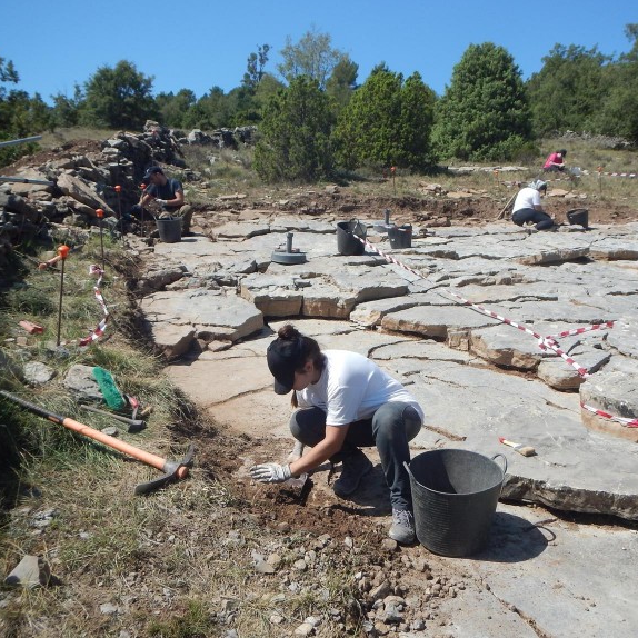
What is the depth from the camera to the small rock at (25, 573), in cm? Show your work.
Edge pixels: (5, 578), (49, 577)
Actual size parallel to the image plane: about 16.8 cm
Apparent size = sqrt((49 - 5)^2 + (578 - 577)^2) = 44 px
Focal length: about 610 px
Distance from the camera = focal length * actual size / apparent size = 610 * 16.8 / 44 = 232.9 cm
